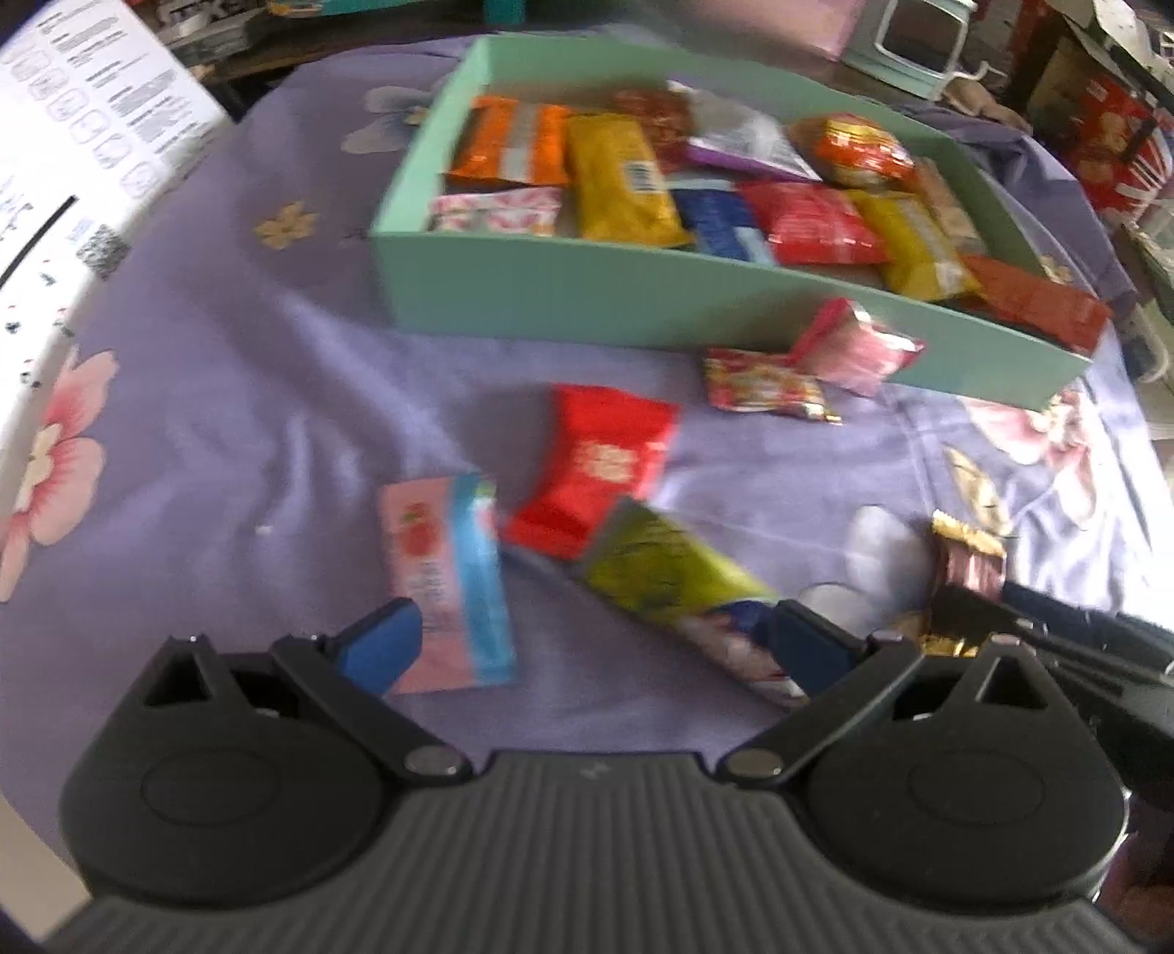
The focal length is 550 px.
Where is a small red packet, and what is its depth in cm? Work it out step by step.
Position in the image: (613, 435)
Opposite edges: (548, 457), (648, 493)
Apparent span = sqrt((648 - 548)^2 + (493 - 457)^2) = 106 px
Physical span ≈ 3.7 cm
Depth = focal length * physical span / apparent span = 550 * 3.7 / 106 = 19.2 cm
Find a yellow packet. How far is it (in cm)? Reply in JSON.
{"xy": [625, 203], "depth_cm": 25.6}
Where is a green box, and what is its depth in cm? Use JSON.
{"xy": [446, 282], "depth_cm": 20.0}
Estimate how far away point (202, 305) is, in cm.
22.3
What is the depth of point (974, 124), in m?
0.389
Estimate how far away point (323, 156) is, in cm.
28.2
